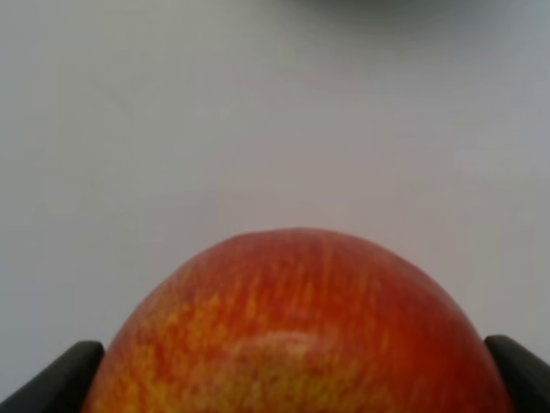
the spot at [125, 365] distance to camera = 81mm
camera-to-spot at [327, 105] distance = 132mm
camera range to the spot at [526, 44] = 127mm
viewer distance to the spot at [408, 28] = 128mm
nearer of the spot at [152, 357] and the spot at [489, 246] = the spot at [152, 357]
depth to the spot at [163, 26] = 128mm
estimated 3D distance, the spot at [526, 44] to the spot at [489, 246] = 49mm
